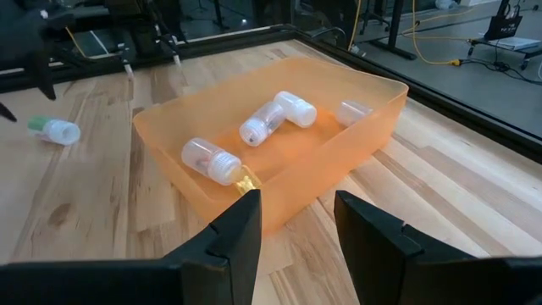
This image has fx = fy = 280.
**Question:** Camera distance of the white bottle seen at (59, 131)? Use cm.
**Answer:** I'd estimate 36.9 centimetres.

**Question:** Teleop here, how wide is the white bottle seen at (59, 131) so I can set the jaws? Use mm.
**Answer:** Approximately 31 millimetres.

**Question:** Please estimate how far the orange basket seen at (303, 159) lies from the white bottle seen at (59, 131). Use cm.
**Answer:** About 35.2 centimetres, straight-line.

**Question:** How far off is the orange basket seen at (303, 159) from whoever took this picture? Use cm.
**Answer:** 21.6 centimetres or so.

